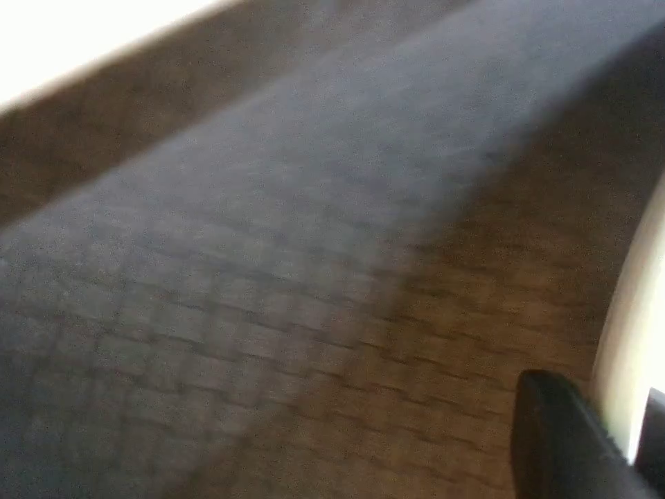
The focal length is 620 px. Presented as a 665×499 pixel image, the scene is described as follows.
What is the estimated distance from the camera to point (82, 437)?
12.8 cm

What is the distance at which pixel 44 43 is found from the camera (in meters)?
0.113

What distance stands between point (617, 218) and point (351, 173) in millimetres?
86

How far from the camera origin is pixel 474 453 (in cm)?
17.1

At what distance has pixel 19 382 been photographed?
0.397 ft

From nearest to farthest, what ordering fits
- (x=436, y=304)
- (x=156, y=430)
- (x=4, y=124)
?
(x=4, y=124) < (x=156, y=430) < (x=436, y=304)

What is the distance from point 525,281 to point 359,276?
0.166ft

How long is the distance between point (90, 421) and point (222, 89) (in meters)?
0.072

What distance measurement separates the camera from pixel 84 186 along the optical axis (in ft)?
0.393

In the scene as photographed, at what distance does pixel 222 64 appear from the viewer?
0.416 ft

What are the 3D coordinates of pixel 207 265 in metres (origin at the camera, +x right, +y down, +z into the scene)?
(-0.026, 0.003, 0.132)

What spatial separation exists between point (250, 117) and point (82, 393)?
0.065 m

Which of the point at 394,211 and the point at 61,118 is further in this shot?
the point at 394,211

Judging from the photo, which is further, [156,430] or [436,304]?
[436,304]

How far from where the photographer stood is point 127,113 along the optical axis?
0.121 metres

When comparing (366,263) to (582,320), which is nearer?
(366,263)

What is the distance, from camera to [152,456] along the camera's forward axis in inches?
5.27

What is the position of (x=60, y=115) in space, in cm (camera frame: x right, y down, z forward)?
(-5.0, -2.4, 11.6)

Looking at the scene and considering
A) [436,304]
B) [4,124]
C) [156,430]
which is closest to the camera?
[4,124]

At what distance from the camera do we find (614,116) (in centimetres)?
17.2

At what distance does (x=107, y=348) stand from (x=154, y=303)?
0.013 meters

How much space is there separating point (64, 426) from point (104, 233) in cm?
4.0

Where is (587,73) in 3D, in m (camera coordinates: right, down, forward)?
(0.067, -0.047, 0.166)
